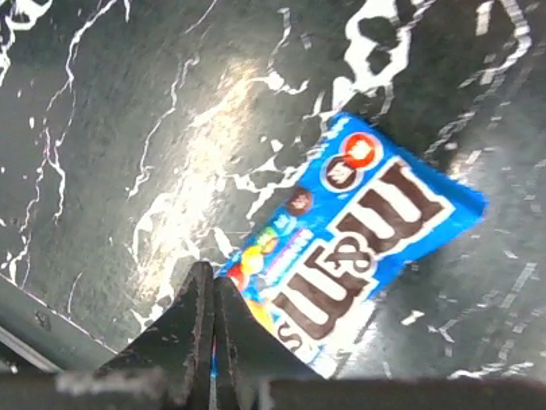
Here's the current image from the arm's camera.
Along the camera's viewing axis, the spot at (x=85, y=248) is 0.25 m out.
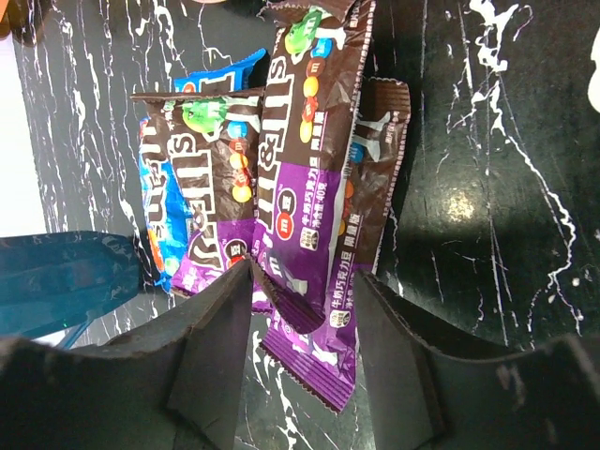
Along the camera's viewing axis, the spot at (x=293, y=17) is 0.14 m out.
